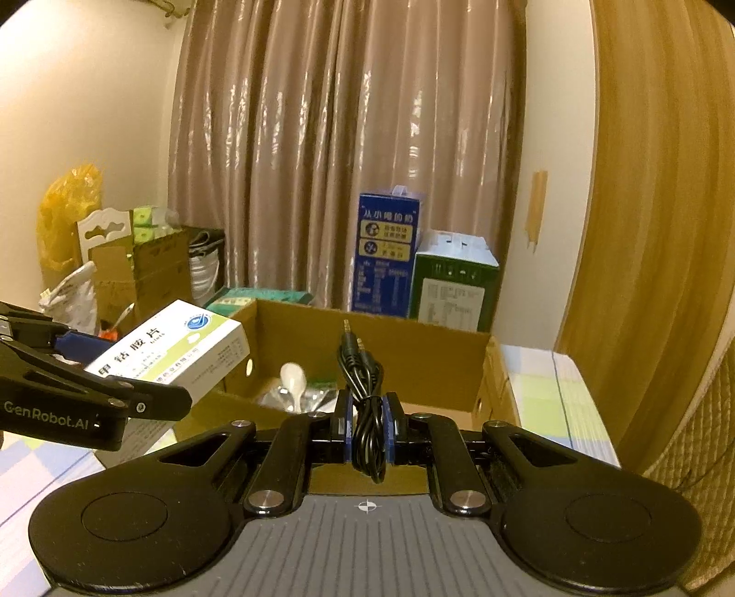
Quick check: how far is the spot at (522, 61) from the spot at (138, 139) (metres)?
1.989 metres
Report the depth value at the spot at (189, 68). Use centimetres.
139.0 centimetres
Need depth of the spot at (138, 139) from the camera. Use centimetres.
144.1 centimetres
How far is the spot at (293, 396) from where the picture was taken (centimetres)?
40.6 centimetres
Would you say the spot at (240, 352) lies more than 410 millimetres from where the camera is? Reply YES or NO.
NO
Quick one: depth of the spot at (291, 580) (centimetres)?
3.8 centimetres
